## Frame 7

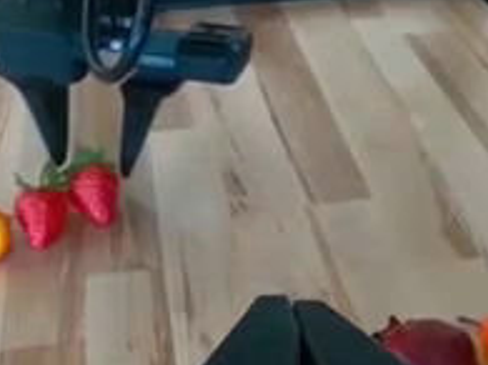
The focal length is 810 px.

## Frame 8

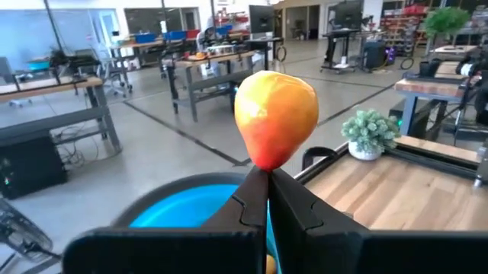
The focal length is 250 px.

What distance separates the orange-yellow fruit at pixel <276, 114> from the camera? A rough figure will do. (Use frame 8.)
approx. 9 centimeters
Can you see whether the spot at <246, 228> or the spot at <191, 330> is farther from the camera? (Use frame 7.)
the spot at <246, 228>
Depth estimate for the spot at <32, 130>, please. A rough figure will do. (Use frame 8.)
approx. 220 centimeters
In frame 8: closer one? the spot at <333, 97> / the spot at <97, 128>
the spot at <97, 128>
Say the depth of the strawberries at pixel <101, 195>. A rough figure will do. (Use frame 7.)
approx. 48 centimeters
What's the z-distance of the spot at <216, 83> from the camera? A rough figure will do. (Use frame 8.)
approx. 385 centimeters
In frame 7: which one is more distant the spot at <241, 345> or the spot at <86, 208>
the spot at <86, 208>
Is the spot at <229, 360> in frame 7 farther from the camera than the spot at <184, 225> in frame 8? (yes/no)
no
